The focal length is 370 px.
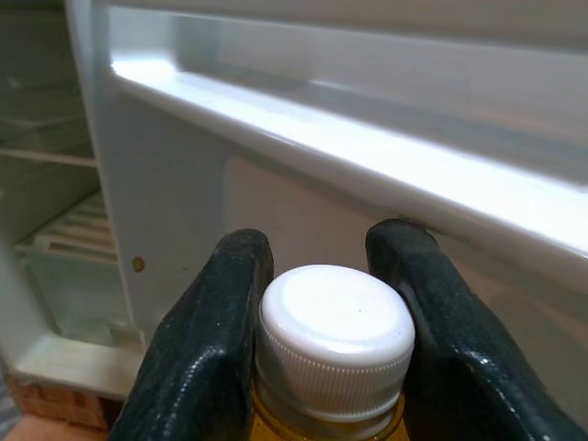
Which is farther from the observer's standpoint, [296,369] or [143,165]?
[143,165]

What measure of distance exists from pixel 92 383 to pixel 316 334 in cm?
78.1

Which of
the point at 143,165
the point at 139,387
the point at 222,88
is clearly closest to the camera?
the point at 139,387

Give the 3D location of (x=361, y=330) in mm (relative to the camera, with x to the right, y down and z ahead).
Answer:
(11, 19, 62)

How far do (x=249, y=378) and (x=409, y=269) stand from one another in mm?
37

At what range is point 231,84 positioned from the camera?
203mm

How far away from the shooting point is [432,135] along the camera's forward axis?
11.5cm

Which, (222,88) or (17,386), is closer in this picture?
(222,88)

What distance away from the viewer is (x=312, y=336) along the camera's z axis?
6.1 cm

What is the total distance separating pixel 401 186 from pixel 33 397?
956 millimetres

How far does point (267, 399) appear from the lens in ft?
0.218

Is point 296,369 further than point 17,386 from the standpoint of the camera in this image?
No

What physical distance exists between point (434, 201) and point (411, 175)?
1.1 centimetres

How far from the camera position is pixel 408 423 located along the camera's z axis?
0.068 m

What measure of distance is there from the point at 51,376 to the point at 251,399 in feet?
2.672

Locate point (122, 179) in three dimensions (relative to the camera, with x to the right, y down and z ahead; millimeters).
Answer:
(-122, -26, 265)

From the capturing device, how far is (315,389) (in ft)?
0.198

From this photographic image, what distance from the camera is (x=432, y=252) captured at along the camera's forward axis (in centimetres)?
7.8

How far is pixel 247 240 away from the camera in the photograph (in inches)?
3.35

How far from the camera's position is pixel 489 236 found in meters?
0.080

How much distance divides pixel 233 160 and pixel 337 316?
0.214 metres

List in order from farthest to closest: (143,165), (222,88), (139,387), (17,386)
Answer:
(17,386) → (143,165) → (222,88) → (139,387)

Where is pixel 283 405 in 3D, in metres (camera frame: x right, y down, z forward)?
(-0.002, 0.033, 0.065)
